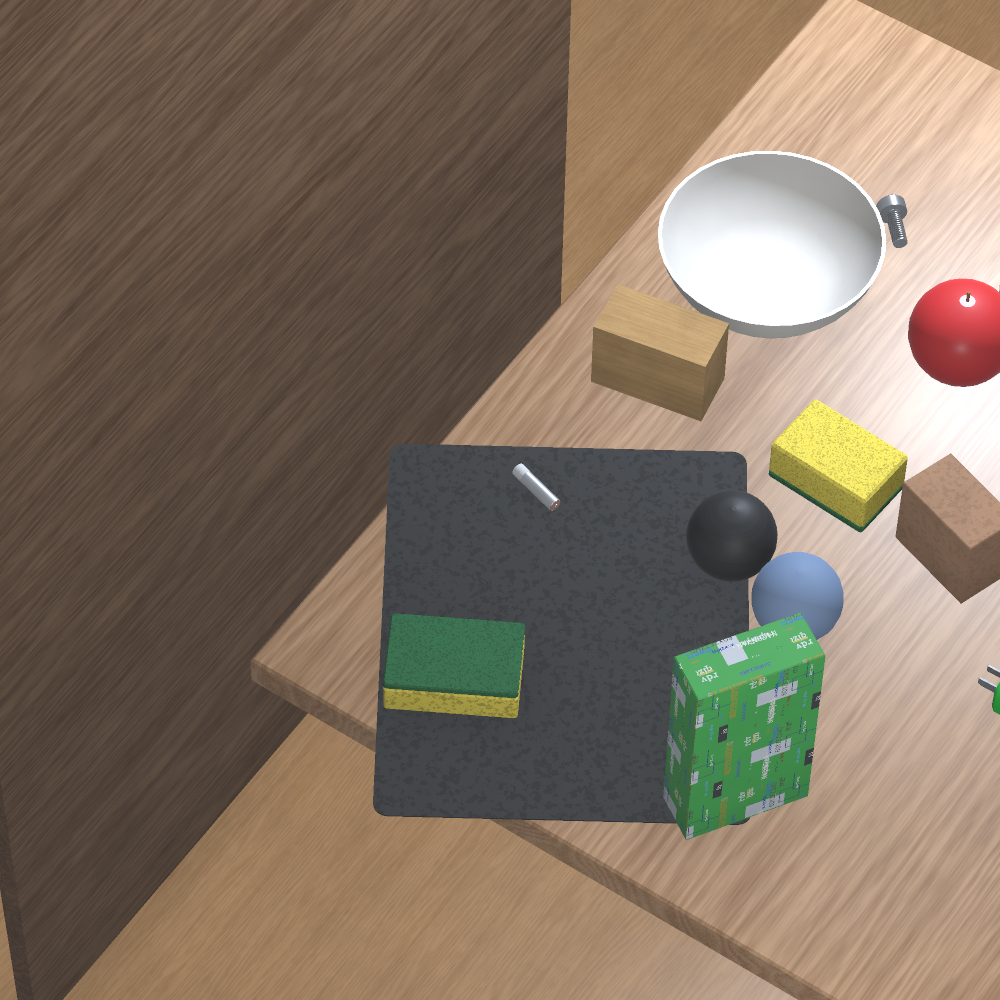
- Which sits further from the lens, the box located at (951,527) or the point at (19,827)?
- the point at (19,827)
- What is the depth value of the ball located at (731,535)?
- 312 cm
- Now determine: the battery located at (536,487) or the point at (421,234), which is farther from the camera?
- the point at (421,234)
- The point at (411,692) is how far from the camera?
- 307 cm
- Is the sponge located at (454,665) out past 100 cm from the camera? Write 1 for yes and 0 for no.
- 1
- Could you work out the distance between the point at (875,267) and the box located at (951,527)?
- 26 cm
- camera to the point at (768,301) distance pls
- 332 cm
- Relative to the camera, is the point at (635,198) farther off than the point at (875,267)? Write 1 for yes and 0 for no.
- 1
